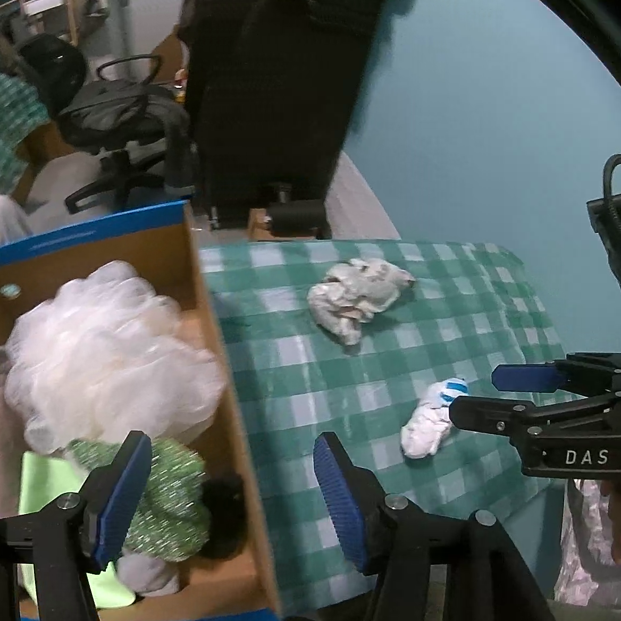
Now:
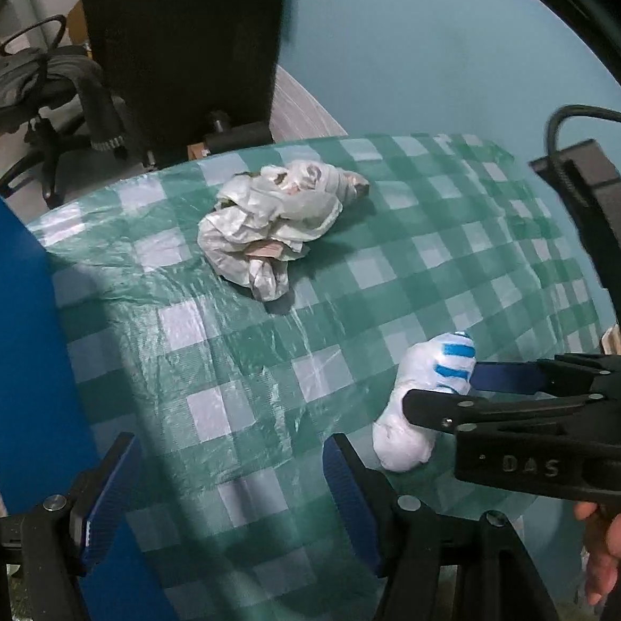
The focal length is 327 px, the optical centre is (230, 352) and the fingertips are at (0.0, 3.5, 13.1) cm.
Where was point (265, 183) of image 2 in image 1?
[356, 271]
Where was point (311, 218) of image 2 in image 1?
[380, 298]
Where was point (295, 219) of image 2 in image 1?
[371, 297]
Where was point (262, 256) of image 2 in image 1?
[349, 316]
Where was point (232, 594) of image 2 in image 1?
[299, 543]
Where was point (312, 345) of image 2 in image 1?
[369, 377]
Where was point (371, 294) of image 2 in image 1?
[407, 352]
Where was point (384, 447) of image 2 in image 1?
[410, 441]
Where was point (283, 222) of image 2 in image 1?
[364, 298]
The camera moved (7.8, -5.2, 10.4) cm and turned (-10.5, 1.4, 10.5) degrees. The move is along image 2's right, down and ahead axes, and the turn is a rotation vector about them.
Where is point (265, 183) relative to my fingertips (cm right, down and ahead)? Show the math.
Same point in image 1: (356, 271)
Lens distortion: too large to triangulate
Depth ≈ 18.7 cm
Right of the camera ≈ 2.2 cm
Down from the camera ≈ -10.7 cm
From the fingertips = (right, down, depth) − fingertips = (2.2, -10.7, 18.7) − (0.0, 3.5, 13.1) = (2.2, -14.2, 5.6) cm
Between the fingers? no
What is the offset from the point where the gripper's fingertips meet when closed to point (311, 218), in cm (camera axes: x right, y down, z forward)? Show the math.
Same point in image 1: (380, 298)
Lens distortion: too large to triangulate
Depth ≈ 19.1 cm
Right of the camera ≈ 5.2 cm
Down from the camera ≈ -8.5 cm
From the fingertips = (right, down, depth) − fingertips = (5.2, -8.5, 19.1) − (0.0, 3.5, 13.1) = (5.2, -12.0, 6.0) cm
Between the fingers? no
